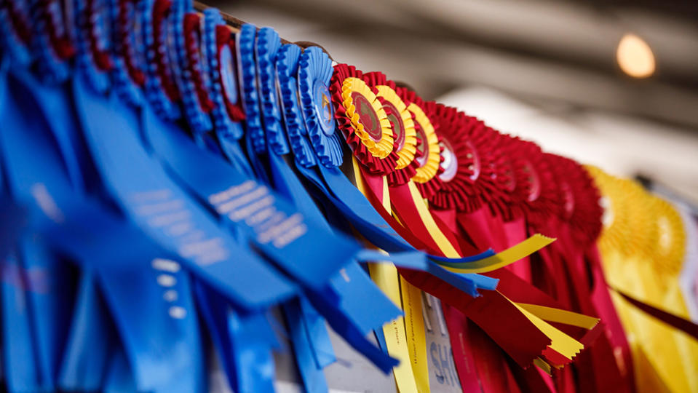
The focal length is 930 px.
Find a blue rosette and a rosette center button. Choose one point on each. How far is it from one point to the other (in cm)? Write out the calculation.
Blue rosette: at (221, 75), depth ~ 70.3 cm
Rosette center button: at (323, 108), depth ~ 77.7 cm
Gap in the image plane ~ 7.7 cm
Depth gap = 77.7 - 70.3 = 7.4 cm
Straight-line distance = sqrt(gap in the image plane**2 + depth gap**2) = sqrt(7.7**2 + 7.4**2) = 10.7 cm
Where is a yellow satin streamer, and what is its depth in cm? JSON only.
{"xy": [505, 255], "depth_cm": 76.8}
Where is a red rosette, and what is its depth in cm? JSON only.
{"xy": [398, 126], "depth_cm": 85.6}
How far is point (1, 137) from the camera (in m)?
0.592
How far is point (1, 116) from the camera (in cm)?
59.6
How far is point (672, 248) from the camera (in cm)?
126.3
